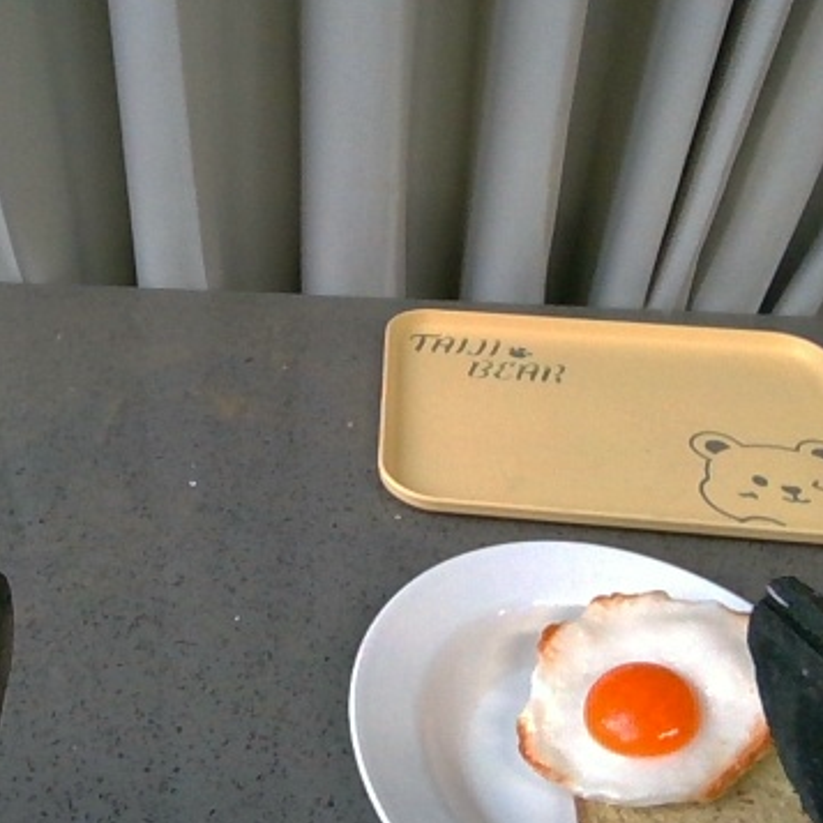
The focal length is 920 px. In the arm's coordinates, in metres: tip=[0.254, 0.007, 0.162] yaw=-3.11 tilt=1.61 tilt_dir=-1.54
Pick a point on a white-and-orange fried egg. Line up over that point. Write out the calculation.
White-and-orange fried egg: at (644, 715)
Spot straight below the gripper: below the picture
Error right in the picture ≈ 0.125 m
Error up in the picture ≈ 0.161 m
Picture right, in the arm's axes = (cos(yaw), sin(yaw)) = (cos(-3.11), sin(-3.11)) = (-1.000, -0.032)
Picture up, in the arm's axes = (-sin(yaw), cos(yaw)) = (0.032, -1.000)
Move = error right × picture right + error up × picture up = 0.125 × (-1.000, -0.032) + 0.161 × (0.032, -1.000) = (-0.120, -0.165) m
New position = tip + move = (0.254, 0.007) + (-0.120, -0.165) = (0.134, -0.158) m
Distance to move = √((-0.120)² + (-0.165)²) = 0.204 m
Lined up before moving (within 0.02 m)? 0.204 ≥ 0.02, so no
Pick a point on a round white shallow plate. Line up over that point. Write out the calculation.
Round white shallow plate: at (443, 665)
Spot straight below the gripper: below the picture
Error right in the picture ≈ 0.062 m
Error up in the picture ≈ 0.211 m
Picture right, in the arm's axes = (cos(yaw), sin(yaw)) = (cos(-3.11), sin(-3.11)) = (-1.000, -0.032)
Picture up, in the arm's axes = (-sin(yaw), cos(yaw)) = (0.032, -1.000)
Move = error right × picture right + error up × picture up = 0.062 × (-1.000, -0.032) + 0.211 × (0.032, -1.000) = (-0.055, -0.213) m
New position = tip + move = (0.254, 0.007) + (-0.055, -0.213) = (0.199, -0.206) m
Distance to move = √((-0.055)² + (-0.213)²) = 0.220 m
Lined up before moving (within 0.02 m)? 0.220 ≥ 0.02, so no
